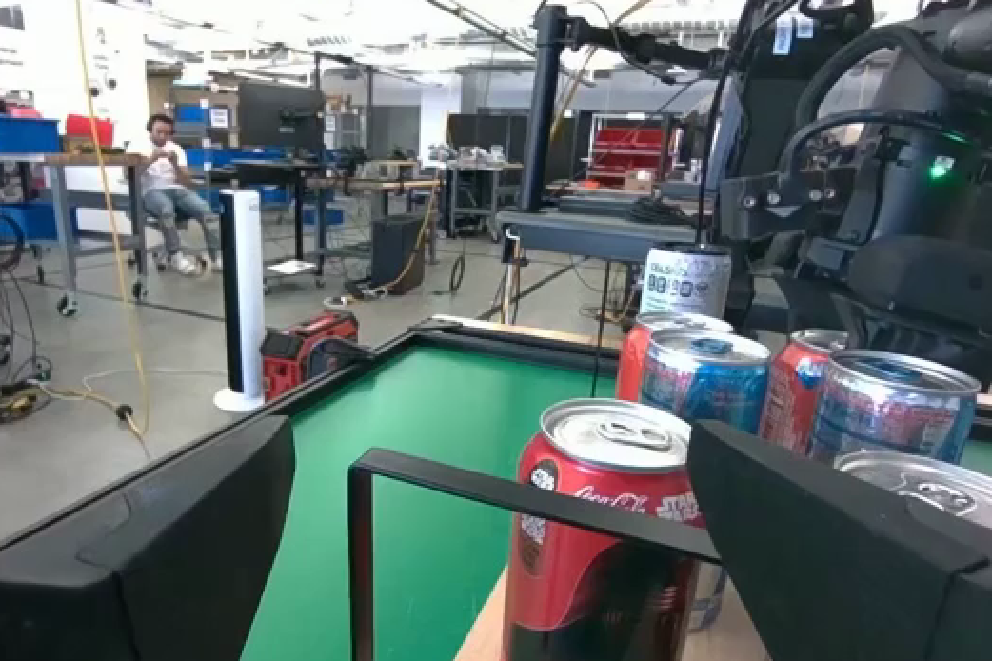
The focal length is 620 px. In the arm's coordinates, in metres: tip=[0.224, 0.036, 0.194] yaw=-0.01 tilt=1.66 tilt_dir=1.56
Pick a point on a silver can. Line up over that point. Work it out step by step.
Silver can: at (951, 486)
Where the gripper would land: below the picture
Error right in the picture ~ 0.145 m
Error up in the picture ~ 0.062 m
Picture right, in the arm's axes = (cos(yaw), sin(yaw)) = (cos(-0.01), sin(-0.01)) = (1.000, -0.010)
Picture up, in the arm's axes = (-sin(yaw), cos(yaw)) = (0.010, 1.000)
Move = error right * picture right + error up * picture up = 0.145 * (1.000, -0.010) + 0.062 * (0.010, 1.000) = (0.146, 0.061) m
New position = tip + move = (0.224, 0.036) + (0.146, 0.061) = (0.370, 0.097) m
Distance to move = sqrt(0.146**2 + 0.061**2) = 0.158 m
Lined up already (within 0.02 m)? 0.158 >= 0.02, so no
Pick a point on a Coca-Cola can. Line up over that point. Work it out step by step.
Coca-Cola can: at (598, 591)
Where the gripper would land: below the picture
Error right in the picture ~ 0.045 m
Error up in the picture ~ 0.063 m
Picture right, in the arm's axes = (cos(yaw), sin(yaw)) = (cos(-0.01), sin(-0.01)) = (1.000, -0.010)
Picture up, in the arm's axes = (-sin(yaw), cos(yaw)) = (0.010, 1.000)
Move = error right * picture right + error up * picture up = 0.045 * (1.000, -0.010) + 0.063 * (0.010, 1.000) = (0.046, 0.063) m
New position = tip + move = (0.224, 0.036) + (0.046, 0.063) = (0.270, 0.099) m
Distance to move = sqrt(0.046**2 + 0.063**2) = 0.078 m
Lined up already (within 0.02 m)? 0.078 >= 0.02, so no
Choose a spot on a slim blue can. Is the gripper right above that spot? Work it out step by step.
Slim blue can: at (709, 366)
Where the gripper would land: below the picture
Error right in the picture ~ 0.103 m
Error up in the picture ~ 0.138 m
Picture right, in the arm's axes = (cos(yaw), sin(yaw)) = (cos(-0.01), sin(-0.01)) = (1.000, -0.010)
Picture up, in the arm's axes = (-sin(yaw), cos(yaw)) = (0.010, 1.000)
Move = error right * picture right + error up * picture up = 0.103 * (1.000, -0.010) + 0.138 * (0.010, 1.000) = (0.104, 0.137) m
New position = tip + move = (0.224, 0.036) + (0.104, 0.137) = (0.328, 0.173) m
Distance to move = sqrt(0.104**2 + 0.137**2) = 0.172 m
Lined up (within 0.02 m)? 0.172 >= 0.02, so no
